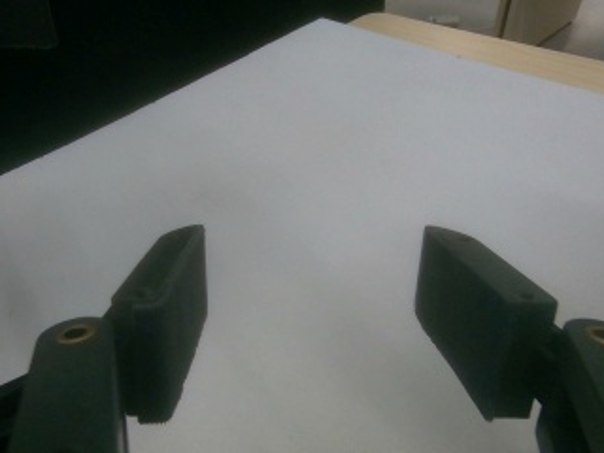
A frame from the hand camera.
Straight-line distance, the surface at <465, 67> to the surface at <329, 325>? Roughly is fine.
Answer: ~30 cm
Depth order question: does the surface at <465, 67> come after the surface at <546, 251> going away from the camera? (Y/N)
Answer: Y.
Quick one: the surface at <421, 78> or the surface at <529, 285>, which is farther out from the camera?
Answer: Looks like the surface at <421, 78>.
I want the depth gap: how far behind the surface at <329, 325> is the surface at <155, 168>? Roughly is fine.
Answer: Estimated 12 cm.
How far would I have to move to get from the surface at <421, 78> to the surface at <155, 168> in a straight line? Roughly is fine.
Answer: It's about 26 cm.
What's the camera depth reading for the surface at <380, 212>? Roughly is fine.
Answer: Its depth is about 28 cm.
Determine the distance from the surface at <546, 251> to the surface at <380, 212>. Roughly is fine.
Answer: Roughly 10 cm.
